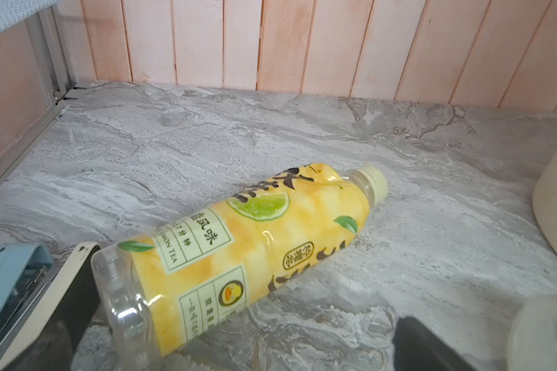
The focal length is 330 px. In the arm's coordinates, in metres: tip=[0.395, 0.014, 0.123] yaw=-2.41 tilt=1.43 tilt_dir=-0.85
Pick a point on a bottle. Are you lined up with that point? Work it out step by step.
Bottle: at (177, 278)
Spot straight below the gripper: below the picture
Offset right in the picture ≈ -0.025 m
Offset up in the picture ≈ 0.053 m
Picture right, in the arm's axes = (cos(yaw), sin(yaw)) = (cos(-2.41), sin(-2.41)) = (-0.744, -0.668)
Picture up, in the arm's axes = (-sin(yaw), cos(yaw)) = (0.668, -0.744)
Move = offset right × picture right + offset up × picture up = -0.025 × (-0.744, -0.668) + 0.053 × (0.668, -0.744) = (0.054, -0.023) m
Goal = tip + move = (0.395, 0.014) + (0.054, -0.023) = (0.449, -0.009) m
Length of the move = √(0.054² + (-0.023)²) = 0.059 m
Lined up (within 0.02 m)? 0.059 ≥ 0.02, so no
